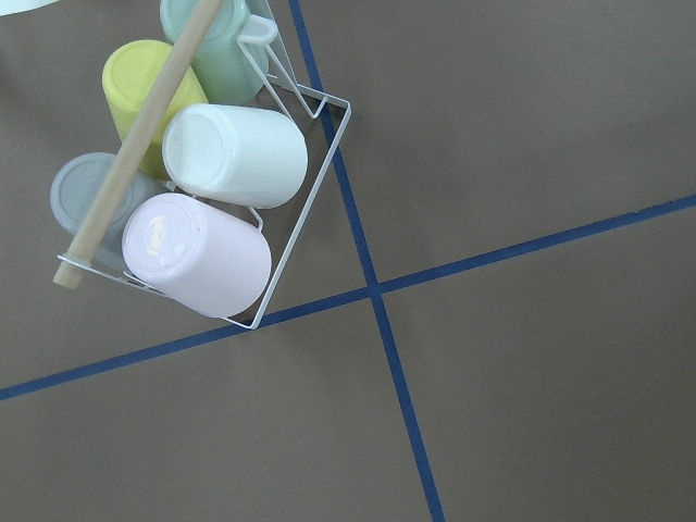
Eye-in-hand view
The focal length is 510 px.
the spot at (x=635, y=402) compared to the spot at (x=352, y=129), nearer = The spot at (x=635, y=402)
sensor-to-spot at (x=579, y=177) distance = 44 centimetres
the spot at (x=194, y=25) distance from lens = 32 centimetres
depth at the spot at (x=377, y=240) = 45 centimetres
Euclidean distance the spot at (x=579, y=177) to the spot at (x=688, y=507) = 28 centimetres
